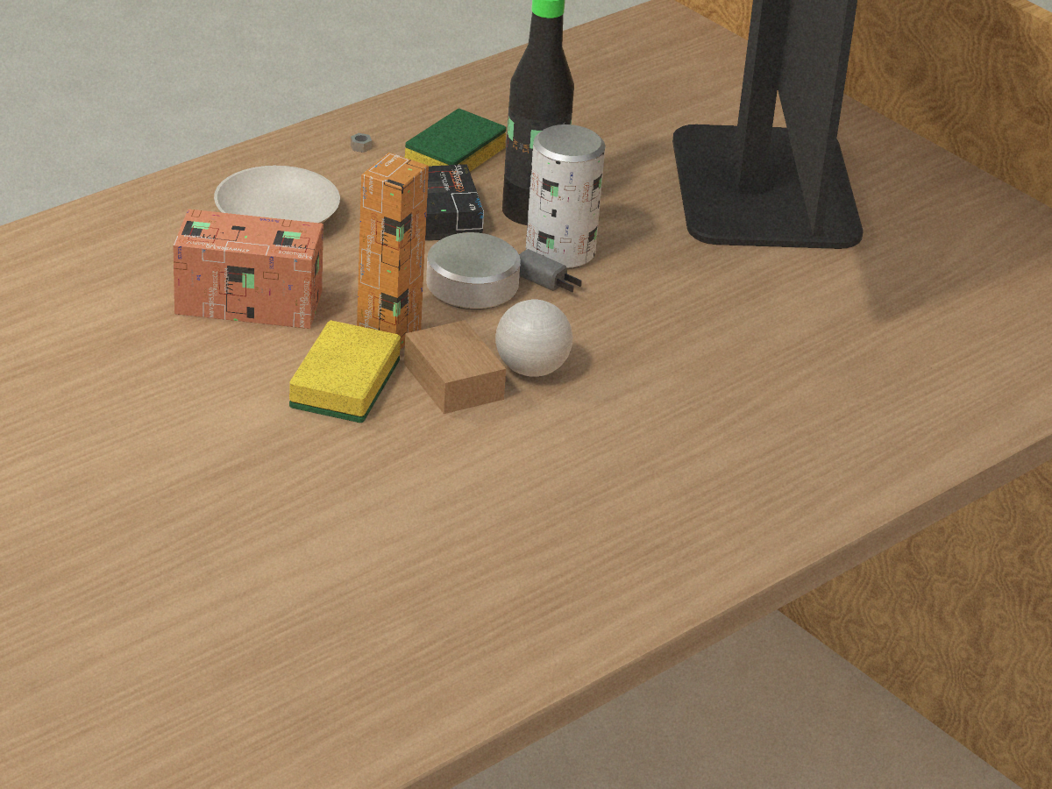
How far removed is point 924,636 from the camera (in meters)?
2.935

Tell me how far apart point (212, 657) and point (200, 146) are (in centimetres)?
210.1

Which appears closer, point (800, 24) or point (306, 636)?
point (306, 636)

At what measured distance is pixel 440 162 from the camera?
8.291ft

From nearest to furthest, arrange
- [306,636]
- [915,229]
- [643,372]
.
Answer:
[306,636] → [643,372] → [915,229]

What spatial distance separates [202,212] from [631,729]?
91.8 centimetres

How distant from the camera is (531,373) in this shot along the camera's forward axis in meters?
2.247

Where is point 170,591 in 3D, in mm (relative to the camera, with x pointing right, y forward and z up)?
(-275, 2001, -152)

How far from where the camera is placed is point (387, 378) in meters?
2.248

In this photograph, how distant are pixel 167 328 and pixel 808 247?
62.1 cm

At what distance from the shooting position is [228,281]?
228.8 cm

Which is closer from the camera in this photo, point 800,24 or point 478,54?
point 800,24

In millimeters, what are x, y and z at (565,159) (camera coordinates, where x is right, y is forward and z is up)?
(35, 2346, 213)

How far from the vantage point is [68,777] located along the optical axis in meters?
1.828

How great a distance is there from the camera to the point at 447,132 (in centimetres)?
256.2

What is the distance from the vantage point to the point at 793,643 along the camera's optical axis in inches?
121.12

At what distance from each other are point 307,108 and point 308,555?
2.104 meters
